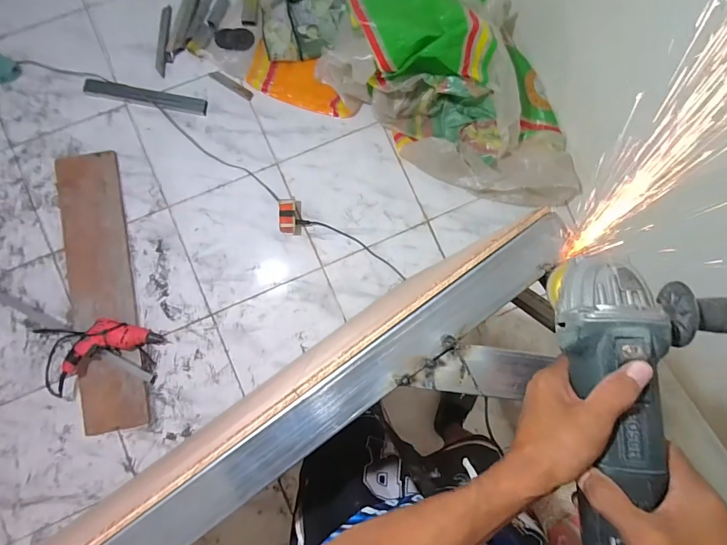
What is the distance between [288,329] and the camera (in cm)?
121.3

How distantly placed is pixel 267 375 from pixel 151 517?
85.8cm

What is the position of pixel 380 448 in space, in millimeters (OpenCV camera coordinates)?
(21, 233, 494)

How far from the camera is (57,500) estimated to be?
1076 millimetres

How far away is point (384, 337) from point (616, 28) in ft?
3.562

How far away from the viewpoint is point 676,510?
26.7 centimetres

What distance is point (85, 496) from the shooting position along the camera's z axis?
1068mm

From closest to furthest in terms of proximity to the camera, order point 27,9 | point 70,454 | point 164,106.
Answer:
point 70,454, point 164,106, point 27,9

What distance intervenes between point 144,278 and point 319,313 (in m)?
0.574

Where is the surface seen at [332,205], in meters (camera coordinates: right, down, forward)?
(-0.107, -0.227, 1.274)

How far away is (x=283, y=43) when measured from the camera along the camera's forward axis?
1.229 metres

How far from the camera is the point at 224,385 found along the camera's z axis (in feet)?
3.839

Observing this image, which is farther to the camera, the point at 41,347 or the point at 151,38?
the point at 151,38

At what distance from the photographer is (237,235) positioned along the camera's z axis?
1.234 metres

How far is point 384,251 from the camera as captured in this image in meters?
1.248

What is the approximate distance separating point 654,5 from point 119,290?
160.5 cm

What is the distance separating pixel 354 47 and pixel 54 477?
4.876ft

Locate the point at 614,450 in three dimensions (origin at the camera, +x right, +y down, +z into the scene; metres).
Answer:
(0.193, 0.137, 0.291)

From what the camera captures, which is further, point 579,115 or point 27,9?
point 27,9

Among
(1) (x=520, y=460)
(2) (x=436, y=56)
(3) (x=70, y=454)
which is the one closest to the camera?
(1) (x=520, y=460)

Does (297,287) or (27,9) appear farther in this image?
(27,9)

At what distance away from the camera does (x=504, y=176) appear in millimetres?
1174

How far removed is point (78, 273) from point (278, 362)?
2.247 ft
